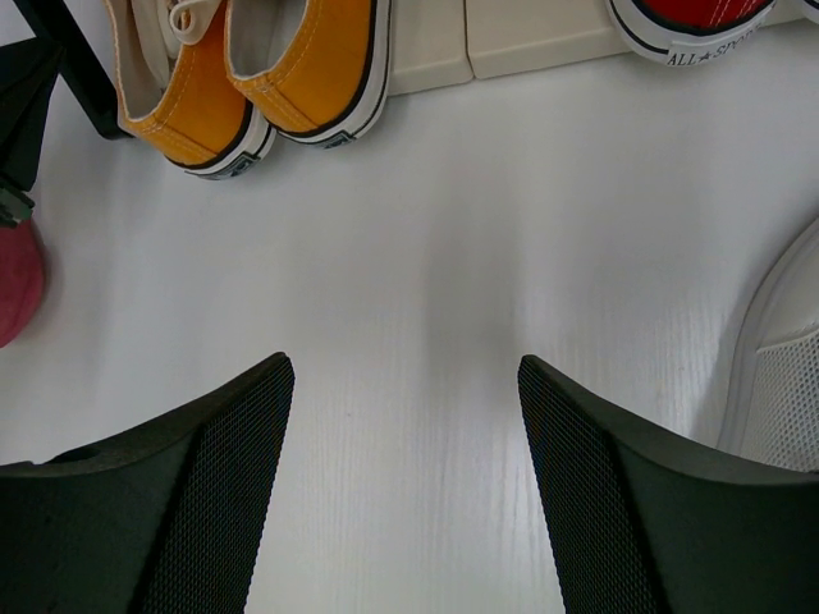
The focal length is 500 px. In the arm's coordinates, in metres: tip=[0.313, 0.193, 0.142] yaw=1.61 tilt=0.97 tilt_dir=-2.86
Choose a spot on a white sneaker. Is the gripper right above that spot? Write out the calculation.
White sneaker: pixel (772, 415)
Where the gripper would land: (484, 353)
Error right in the picture ≈ 0.121 m
Error up in the picture ≈ -0.021 m
Picture right, in the arm's axes = (cos(yaw), sin(yaw)) = (cos(1.61), sin(1.61)) = (-0.039, 0.999)
Picture up, in the arm's axes = (-sin(yaw), cos(yaw)) = (-0.999, -0.039)
Move = error right * picture right + error up * picture up = 0.121 * (-0.039, 0.999) + (-0.021) * (-0.999, -0.039) = (0.016, 0.122) m
Goal = tip + move = (0.313, 0.193) + (0.016, 0.122) = (0.329, 0.315) m
Distance to move = sqrt(0.016^2 + 0.122^2) = 0.123 m
Lined up (within 0.02 m)? 0.123 >= 0.02, so no
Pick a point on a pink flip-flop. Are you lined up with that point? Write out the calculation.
Pink flip-flop: pixel (21, 259)
Where the gripper would land: (484, 353)
Error right in the picture ≈ -0.329 m
Error up in the picture ≈ 0.062 m
Picture right, in the arm's axes = (cos(yaw), sin(yaw)) = (cos(1.61), sin(1.61)) = (-0.039, 0.999)
Picture up, in the arm's axes = (-sin(yaw), cos(yaw)) = (-0.999, -0.039)
Move = error right * picture right + error up * picture up = -0.329 * (-0.039, 0.999) + 0.062 * (-0.999, -0.039) = (-0.049, -0.331) m
Goal = tip + move = (0.313, 0.193) + (-0.049, -0.331) = (0.264, -0.138) m
Distance to move = sqrt((-0.049)^2 + (-0.331)^2) = 0.335 m
Lined up (within 0.02 m)? 0.335 >= 0.02, so no
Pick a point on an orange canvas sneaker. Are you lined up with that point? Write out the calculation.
Orange canvas sneaker: pixel (309, 60)
Where the gripper would land: (484, 353)
Error right in the picture ≈ -0.059 m
Error up in the picture ≈ 0.127 m
Picture right, in the arm's axes = (cos(yaw), sin(yaw)) = (cos(1.61), sin(1.61)) = (-0.039, 0.999)
Picture up, in the arm's axes = (-sin(yaw), cos(yaw)) = (-0.999, -0.039)
Move = error right * picture right + error up * picture up = -0.059 * (-0.039, 0.999) + 0.127 * (-0.999, -0.039) = (-0.125, -0.064) m
Goal = tip + move = (0.313, 0.193) + (-0.125, -0.064) = (0.188, 0.129) m
Distance to move = sqrt((-0.125)^2 + (-0.064)^2) = 0.140 m
Lined up (within 0.02 m)? 0.140 >= 0.02, so no
